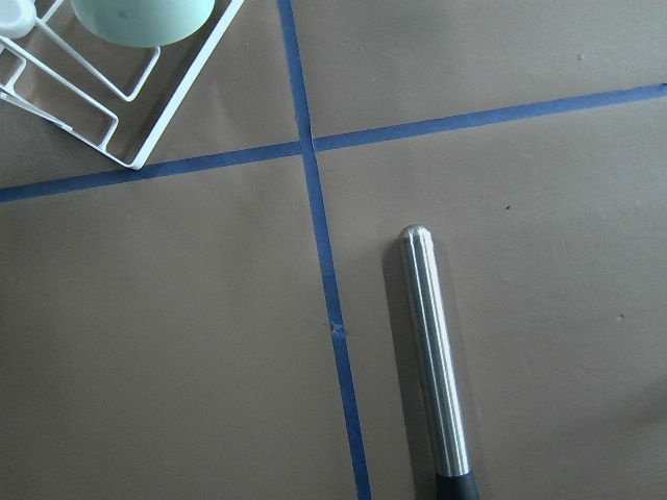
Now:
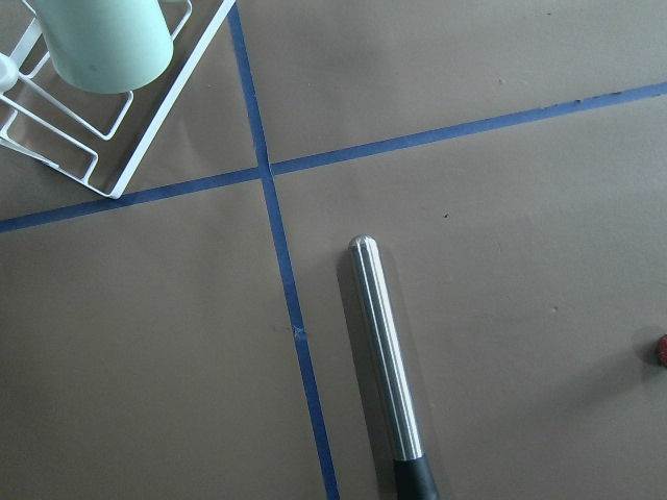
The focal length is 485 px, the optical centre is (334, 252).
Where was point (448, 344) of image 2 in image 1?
[501, 349]
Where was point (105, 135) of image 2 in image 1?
[127, 96]
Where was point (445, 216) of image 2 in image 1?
[507, 207]
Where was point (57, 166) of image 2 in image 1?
[71, 128]
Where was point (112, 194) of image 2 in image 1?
[133, 164]
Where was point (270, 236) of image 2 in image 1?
[310, 221]
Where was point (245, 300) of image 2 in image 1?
[279, 291]
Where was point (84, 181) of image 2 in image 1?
[102, 148]
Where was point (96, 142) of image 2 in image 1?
[116, 103]
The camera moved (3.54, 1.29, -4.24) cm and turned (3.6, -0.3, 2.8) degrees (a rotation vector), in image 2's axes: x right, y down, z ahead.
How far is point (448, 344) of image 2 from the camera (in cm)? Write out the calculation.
In image 1: (501, 349)
Lens distortion: small
Corrected for the turn = (501, 349) rotated by (-3.6, 0.3, -2.8) degrees = (512, 373)
Shift in x = 512 − 448 = 64 px
Pixels from centre = 512 − 334 = 178 px
Depth = (focal length × move right − pixels from centre × move ahead) / shift = (485 × 3.54 − 178 × (-4.24)) / 64 = (1716.9 − (-754.72)) / 64 = 2471.62 / 64 = 38.6 cm
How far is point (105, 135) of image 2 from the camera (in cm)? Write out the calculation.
In image 1: (127, 96)
Lens distortion: small
Corrected for the turn = (127, 96) rotated by (-3.6, 0.3, -2.8) degrees = (127, 139)
Shift in x = 127 − 105 = 22 px
Pixels from centre = 127 − 334 = -207 px
Depth = (focal length × move right − pixels from centre × move ahead) / shift = (485 × 3.54 − (-207) × (-4.24)) / 22 = (1716.9 − 877.68) / 22 = 839.22 / 22 = 38.1 cm
